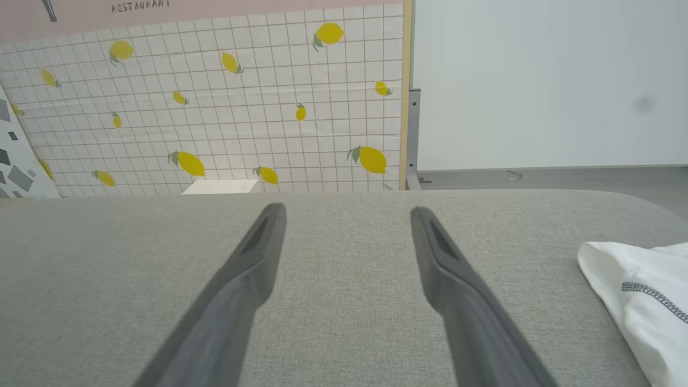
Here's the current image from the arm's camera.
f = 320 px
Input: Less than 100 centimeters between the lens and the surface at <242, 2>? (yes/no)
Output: Yes
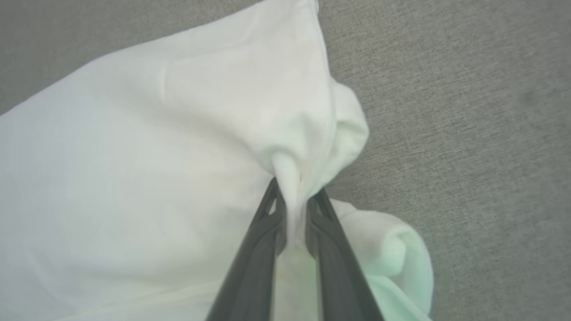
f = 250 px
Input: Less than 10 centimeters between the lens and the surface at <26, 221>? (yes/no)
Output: No
